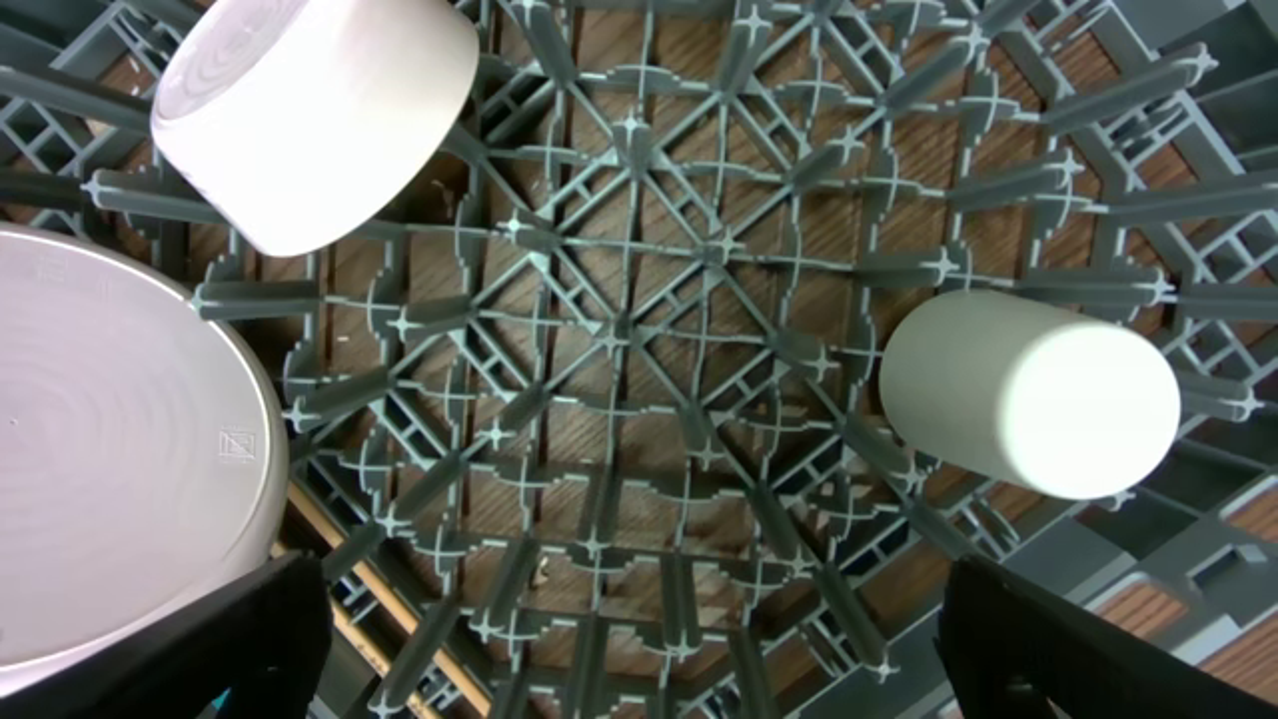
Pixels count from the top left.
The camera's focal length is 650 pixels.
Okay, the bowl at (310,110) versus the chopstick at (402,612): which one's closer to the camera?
the bowl
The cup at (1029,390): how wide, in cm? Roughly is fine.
6 cm
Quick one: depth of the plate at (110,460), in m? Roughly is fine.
0.22 m
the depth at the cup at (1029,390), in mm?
206 mm
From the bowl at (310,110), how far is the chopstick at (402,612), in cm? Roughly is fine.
23 cm
